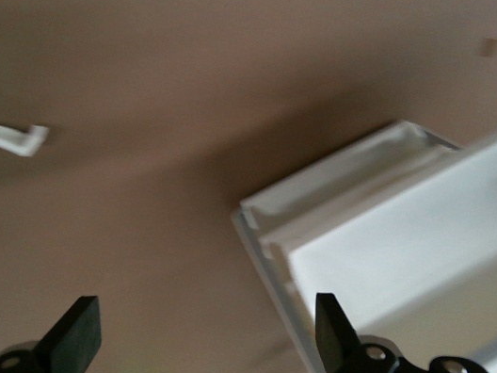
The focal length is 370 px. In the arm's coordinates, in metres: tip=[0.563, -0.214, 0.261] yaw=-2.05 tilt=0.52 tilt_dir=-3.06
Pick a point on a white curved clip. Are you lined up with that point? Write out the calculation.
White curved clip: at (24, 144)
Where the gripper would land: (148, 103)
Gap right in the image ≈ -0.124 m
Gap up in the image ≈ -0.019 m
Image right, in the arm's axes = (cos(yaw), sin(yaw)) = (cos(-2.05), sin(-2.05)) = (-0.461, -0.887)
Image up, in the arm's axes = (-sin(yaw), cos(yaw)) = (0.887, -0.461)
Move = gap right × image right + gap up × image up = -0.124 × (-0.461, -0.887) + (-0.019) × (0.887, -0.461) = (0.040, 0.119) m
New position = tip + move = (0.563, -0.214) + (0.040, 0.119) = (0.603, -0.095) m
Distance to move = √(0.040² + 0.119²) = 0.126 m
Lined up (within 0.02 m)? 0.126 ≥ 0.02, so no
